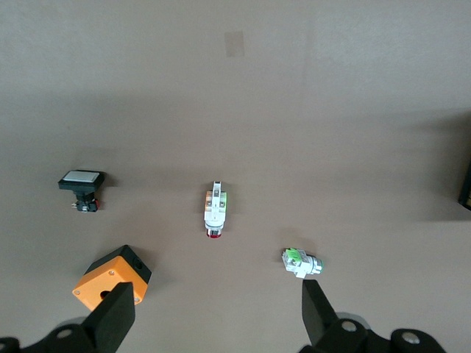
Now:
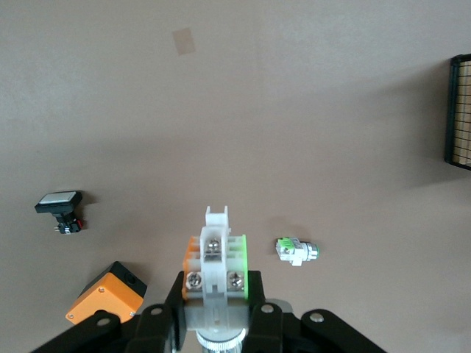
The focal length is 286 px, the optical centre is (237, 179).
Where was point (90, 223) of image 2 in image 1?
[107, 204]
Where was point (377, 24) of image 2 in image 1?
[425, 61]
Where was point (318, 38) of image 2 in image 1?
[366, 65]
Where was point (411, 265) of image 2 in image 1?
[404, 291]
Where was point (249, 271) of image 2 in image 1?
on the gripper
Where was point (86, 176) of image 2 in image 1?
[112, 159]
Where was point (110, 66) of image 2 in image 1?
[156, 56]
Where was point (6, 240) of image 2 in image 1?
[22, 207]
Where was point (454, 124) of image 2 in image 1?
out of view
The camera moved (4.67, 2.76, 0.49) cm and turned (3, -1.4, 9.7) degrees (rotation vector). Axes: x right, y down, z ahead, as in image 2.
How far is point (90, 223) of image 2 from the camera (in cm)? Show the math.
In image 1: (107, 204)
Lens distortion: small
Corrected for the turn = (107, 204) rotated by (-3, 1.4, -9.7) degrees = (122, 240)
Parallax in x = 122 − 90 = 32 px
Pixels from centre = 122 − 237 = -115 px
Depth = (focal length × move right − pixels from centre × move ahead) ÷ parallax = (286 × 4.67 − (-115) × 0.49) ÷ 32 = (1335.62 − (-56.35)) ÷ 32 = 1391.97 ÷ 32 = 43.5 cm
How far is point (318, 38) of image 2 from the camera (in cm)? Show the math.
In image 1: (366, 65)
Lens distortion: small
Corrected for the turn = (366, 65) rotated by (-3, 1.4, -9.7) degrees = (352, 61)
Parallax in x = 352 − 318 = 34 px
Pixels from centre = 352 − 237 = 115 px
Depth = (focal length × move right − pixels from centre × move ahead) ÷ parallax = (286 × 4.67 − 115 × 0.49) ÷ 34 = (1335.62 − 56.35) ÷ 34 = 1279.27 ÷ 34 = 37.6 cm
